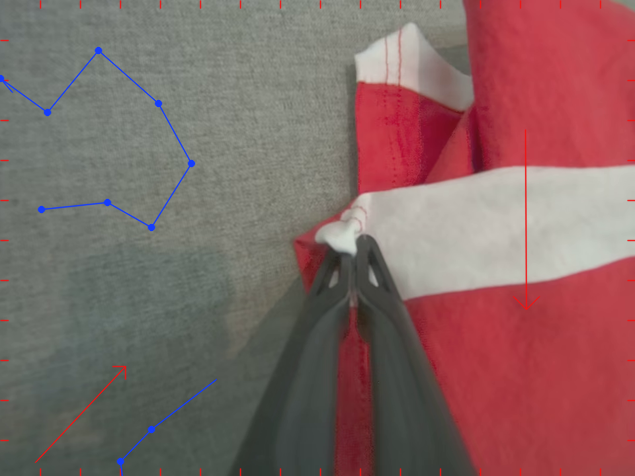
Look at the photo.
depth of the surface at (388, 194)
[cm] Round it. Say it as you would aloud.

ten centimetres

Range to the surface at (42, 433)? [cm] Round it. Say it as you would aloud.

eight centimetres

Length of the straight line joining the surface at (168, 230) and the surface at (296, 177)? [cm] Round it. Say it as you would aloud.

four centimetres

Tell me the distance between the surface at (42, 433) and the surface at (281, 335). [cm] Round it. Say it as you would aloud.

six centimetres

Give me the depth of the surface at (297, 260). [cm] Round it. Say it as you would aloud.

eleven centimetres

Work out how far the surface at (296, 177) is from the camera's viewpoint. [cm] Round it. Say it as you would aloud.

eleven centimetres

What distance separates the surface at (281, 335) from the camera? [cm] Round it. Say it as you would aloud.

ten centimetres

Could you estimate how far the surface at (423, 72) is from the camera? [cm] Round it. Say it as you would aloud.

eleven centimetres

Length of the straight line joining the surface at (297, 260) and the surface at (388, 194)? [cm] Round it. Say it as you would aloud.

four centimetres

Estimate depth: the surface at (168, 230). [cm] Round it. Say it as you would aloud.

ten centimetres

